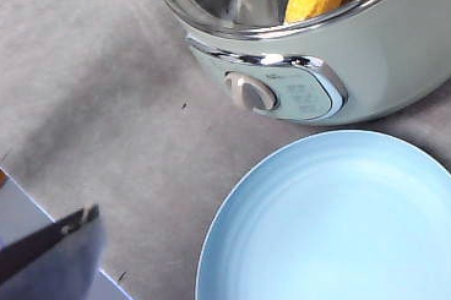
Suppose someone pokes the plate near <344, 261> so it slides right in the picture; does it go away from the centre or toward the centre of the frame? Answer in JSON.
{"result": "away from the centre"}
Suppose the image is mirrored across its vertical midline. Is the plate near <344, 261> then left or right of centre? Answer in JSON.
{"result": "left"}
